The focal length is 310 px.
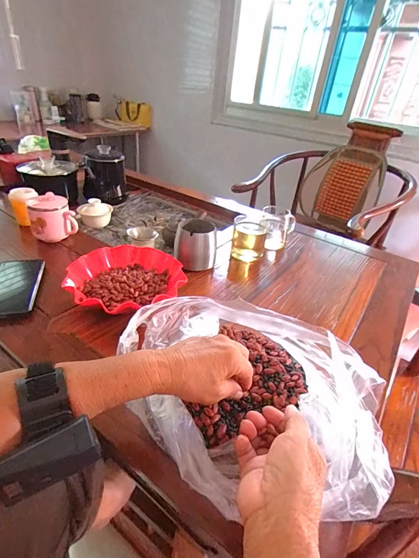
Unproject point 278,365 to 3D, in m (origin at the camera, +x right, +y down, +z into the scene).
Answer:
(0.093, 0.117, 0.417)

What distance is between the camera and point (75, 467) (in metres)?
0.228

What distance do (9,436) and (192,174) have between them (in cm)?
217.0

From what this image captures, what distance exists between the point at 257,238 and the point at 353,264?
24.8 centimetres

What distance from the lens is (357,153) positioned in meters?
1.488

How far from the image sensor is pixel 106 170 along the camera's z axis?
0.927 meters

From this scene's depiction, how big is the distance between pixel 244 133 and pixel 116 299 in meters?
1.871

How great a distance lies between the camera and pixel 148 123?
7.892 feet

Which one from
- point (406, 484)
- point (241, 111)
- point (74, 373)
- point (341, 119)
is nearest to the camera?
point (74, 373)

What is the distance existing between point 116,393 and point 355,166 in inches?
60.78

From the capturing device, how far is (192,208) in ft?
3.322

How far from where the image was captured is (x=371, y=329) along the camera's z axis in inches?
21.10

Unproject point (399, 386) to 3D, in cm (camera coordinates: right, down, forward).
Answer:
(47.0, 26.7, 76.3)

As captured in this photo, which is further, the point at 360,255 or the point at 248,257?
the point at 360,255

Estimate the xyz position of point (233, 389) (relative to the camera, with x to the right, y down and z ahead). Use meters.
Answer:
(0.026, 0.121, 0.338)

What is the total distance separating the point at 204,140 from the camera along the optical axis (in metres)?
2.127

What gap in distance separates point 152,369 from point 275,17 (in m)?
2.553

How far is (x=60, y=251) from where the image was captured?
2.224ft

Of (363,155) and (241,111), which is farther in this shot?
(241,111)

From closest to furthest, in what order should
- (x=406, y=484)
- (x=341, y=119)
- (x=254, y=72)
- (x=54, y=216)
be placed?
(x=406, y=484), (x=54, y=216), (x=341, y=119), (x=254, y=72)

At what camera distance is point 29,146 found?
1.172 m

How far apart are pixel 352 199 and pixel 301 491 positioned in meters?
1.514

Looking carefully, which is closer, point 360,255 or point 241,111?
point 360,255
